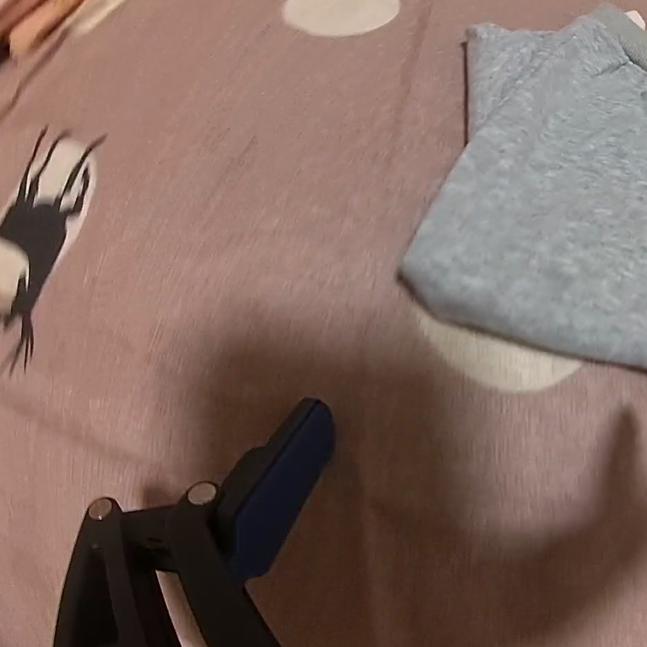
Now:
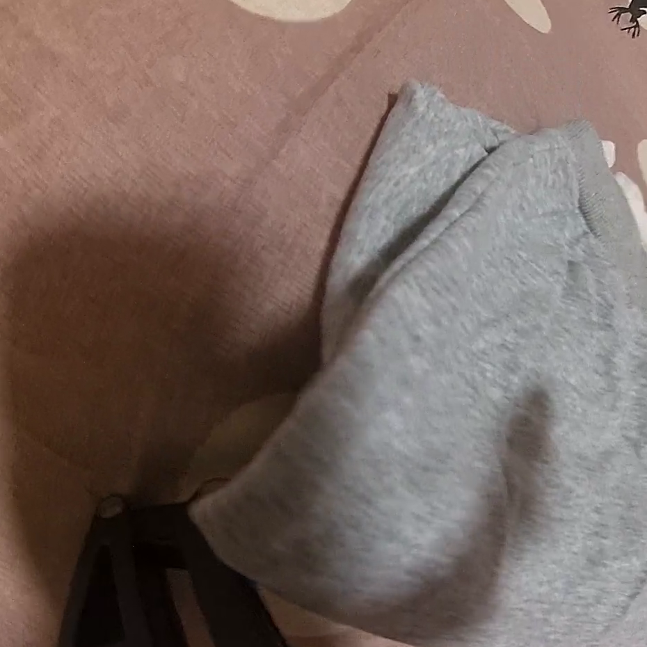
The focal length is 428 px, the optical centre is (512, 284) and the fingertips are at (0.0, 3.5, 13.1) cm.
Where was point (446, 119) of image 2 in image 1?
[504, 35]
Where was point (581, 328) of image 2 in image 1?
out of view
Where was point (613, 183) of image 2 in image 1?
out of view
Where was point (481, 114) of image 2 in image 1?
[528, 30]
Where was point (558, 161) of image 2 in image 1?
[593, 31]
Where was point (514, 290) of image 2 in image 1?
[604, 117]
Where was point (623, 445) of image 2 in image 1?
out of view
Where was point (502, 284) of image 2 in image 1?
[593, 116]
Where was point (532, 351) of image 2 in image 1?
[632, 144]
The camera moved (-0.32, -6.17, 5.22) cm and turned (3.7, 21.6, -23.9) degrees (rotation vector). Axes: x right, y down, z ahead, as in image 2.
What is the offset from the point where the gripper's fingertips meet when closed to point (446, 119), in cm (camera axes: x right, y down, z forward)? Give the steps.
Match in image 1: (504, 35)
Lens distortion: too large to triangulate
Estimated depth: about 14.0 cm
Right of the camera: about -2.3 cm
Down from the camera: about -5.7 cm
From the fingertips = (right, down, depth) - fingertips = (-2.3, -5.7, 14.0) - (0.0, 3.5, 13.1) = (-2.3, -9.2, 0.9) cm
If I closed now, would that point be between the fingertips? no
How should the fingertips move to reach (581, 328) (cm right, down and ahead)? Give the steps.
Match in image 1: out of view, so can't triangulate
Estimated depth: about 17.2 cm
Right of the camera = (x - centre x) * depth / focal length = (581 - 512) * 17.2 / 428 = 2.8 cm
Down from the camera = (y - centre y) * depth / focal length = (328 - 284) * 17.2 / 428 = 1.8 cm
From the fingertips = (right, down, depth) - fingertips = (2.8, 1.8, 17.2) - (0.0, 3.5, 13.1) = (2.8, -1.7, 4.1) cm
If I closed now, would that point be between the fingertips? no
